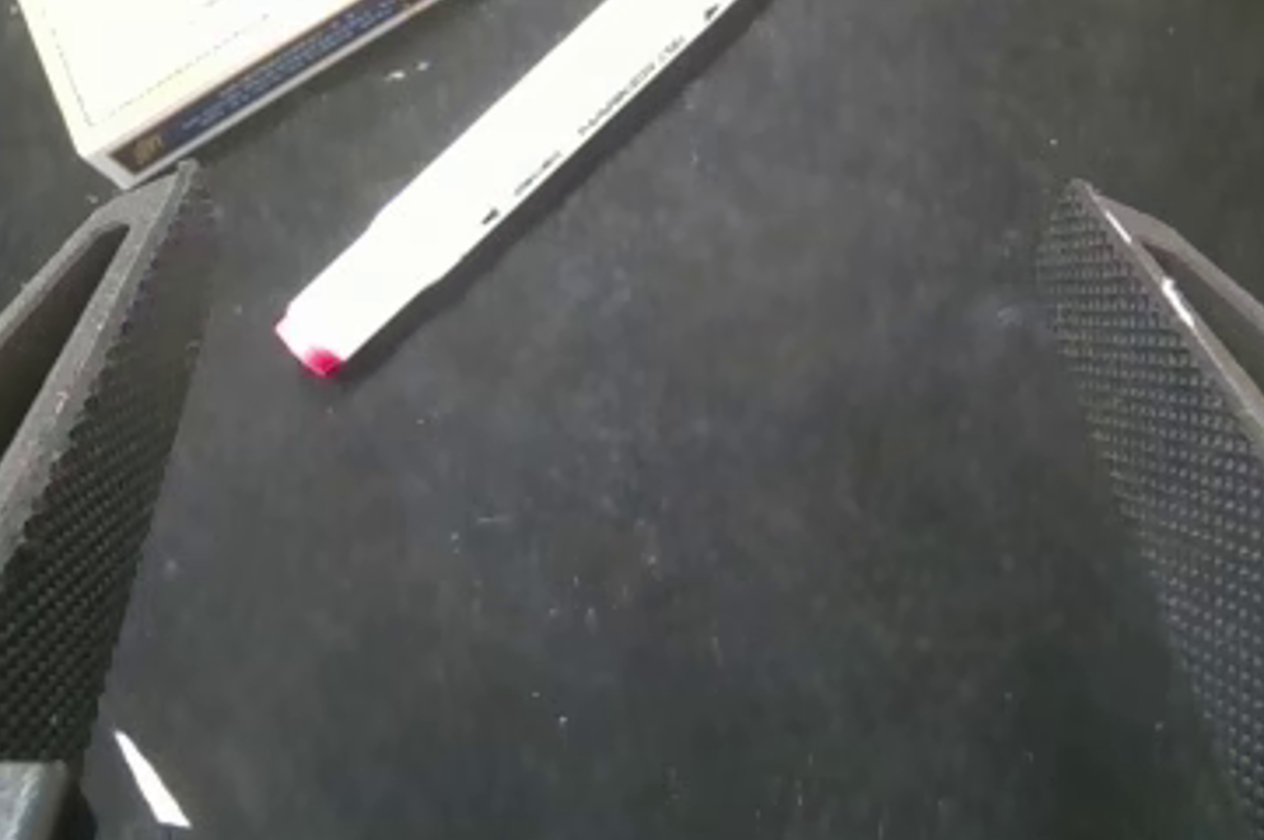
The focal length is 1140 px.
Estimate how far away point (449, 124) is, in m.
0.238
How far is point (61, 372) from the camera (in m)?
0.094
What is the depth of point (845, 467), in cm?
19.4
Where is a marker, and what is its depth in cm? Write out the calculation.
Position in the image: (537, 124)
Edges: (540, 60), (600, 124)
Size in pixels = sqrt((600 - 540)^2 + (124 - 60)^2) = 88 px
Physical size ≈ 1.7 cm
Depth = focal length * physical size / size in pixels = 1140 * 1.7 / 88 = 22.0 cm
